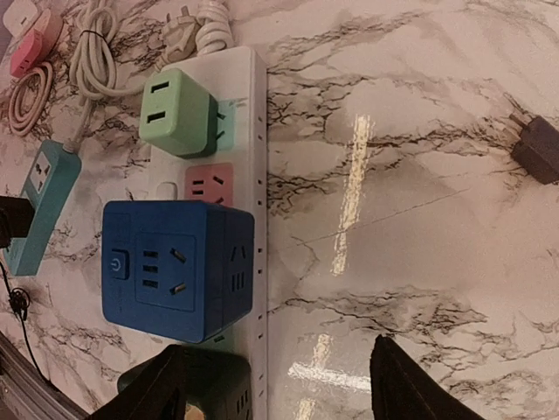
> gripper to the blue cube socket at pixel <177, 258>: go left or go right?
I'm going with left.
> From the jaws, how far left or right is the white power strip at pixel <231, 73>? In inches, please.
1.1 inches to the left, more or less.
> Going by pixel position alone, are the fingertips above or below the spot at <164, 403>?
In the shot, the fingertips are above the spot at <164, 403>.
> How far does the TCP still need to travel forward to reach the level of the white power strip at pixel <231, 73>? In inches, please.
Approx. 5.7 inches.
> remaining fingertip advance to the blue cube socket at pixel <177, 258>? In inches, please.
Estimated 1.3 inches.
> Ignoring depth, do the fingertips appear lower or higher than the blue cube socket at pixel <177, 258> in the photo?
The fingertips are lower in the photo.
